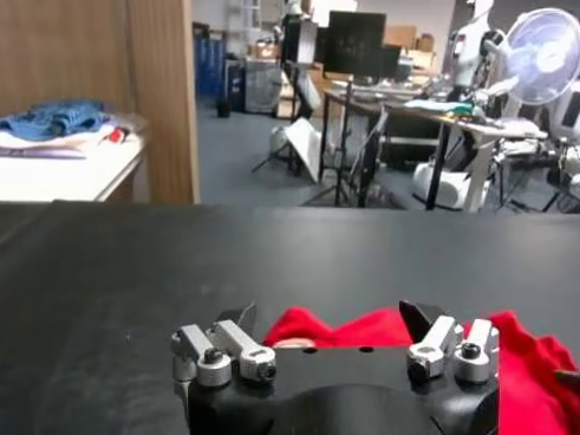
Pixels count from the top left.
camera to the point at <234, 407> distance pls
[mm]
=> About 145 millimetres
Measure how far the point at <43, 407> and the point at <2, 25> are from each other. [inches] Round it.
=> About 50 inches
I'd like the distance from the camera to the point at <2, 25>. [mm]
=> About 1132 millimetres
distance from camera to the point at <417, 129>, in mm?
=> About 3968 millimetres
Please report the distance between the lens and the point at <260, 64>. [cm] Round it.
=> About 575 centimetres
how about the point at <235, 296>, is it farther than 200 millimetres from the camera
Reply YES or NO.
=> YES
